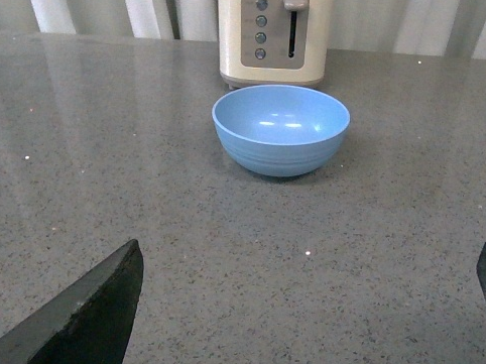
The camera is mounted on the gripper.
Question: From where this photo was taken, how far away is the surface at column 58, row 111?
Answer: 51.8cm.

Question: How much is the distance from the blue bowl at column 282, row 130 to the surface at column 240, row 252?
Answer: 19.3cm.

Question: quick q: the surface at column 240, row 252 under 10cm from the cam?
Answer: No.

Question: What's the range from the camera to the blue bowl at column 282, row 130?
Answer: 45.7cm.

